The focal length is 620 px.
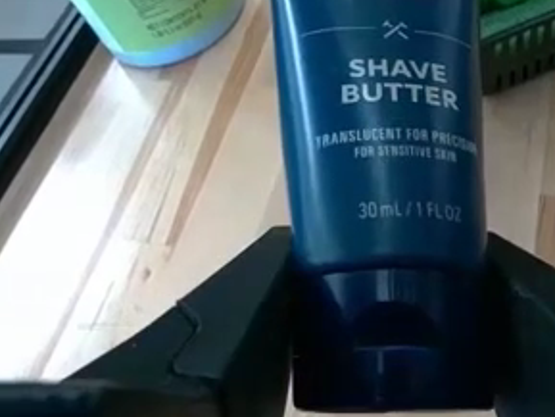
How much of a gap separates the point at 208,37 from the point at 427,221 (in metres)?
0.349

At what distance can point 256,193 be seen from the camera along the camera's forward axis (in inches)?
13.25

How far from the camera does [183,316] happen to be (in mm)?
75

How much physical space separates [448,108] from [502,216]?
0.200 metres

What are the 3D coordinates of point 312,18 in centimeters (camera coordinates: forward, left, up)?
(9.9, -0.6, 3.1)

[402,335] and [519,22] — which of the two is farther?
[519,22]

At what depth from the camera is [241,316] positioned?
74mm

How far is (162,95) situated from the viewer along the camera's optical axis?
40.9 centimetres

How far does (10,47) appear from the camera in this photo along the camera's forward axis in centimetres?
234.1

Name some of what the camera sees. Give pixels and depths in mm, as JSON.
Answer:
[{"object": "dark navy tube", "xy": [379, 98], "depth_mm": 93}]

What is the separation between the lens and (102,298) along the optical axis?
0.336 m

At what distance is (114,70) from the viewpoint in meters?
0.442

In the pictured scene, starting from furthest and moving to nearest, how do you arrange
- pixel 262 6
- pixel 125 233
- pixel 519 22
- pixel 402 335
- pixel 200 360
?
pixel 262 6 → pixel 125 233 → pixel 519 22 → pixel 402 335 → pixel 200 360

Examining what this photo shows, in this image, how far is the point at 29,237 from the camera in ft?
1.245

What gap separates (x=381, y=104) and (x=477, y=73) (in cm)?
2.1

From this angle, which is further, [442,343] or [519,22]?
[519,22]

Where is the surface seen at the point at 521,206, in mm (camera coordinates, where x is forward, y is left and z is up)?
(277, -111, 1)

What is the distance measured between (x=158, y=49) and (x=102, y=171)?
0.291ft
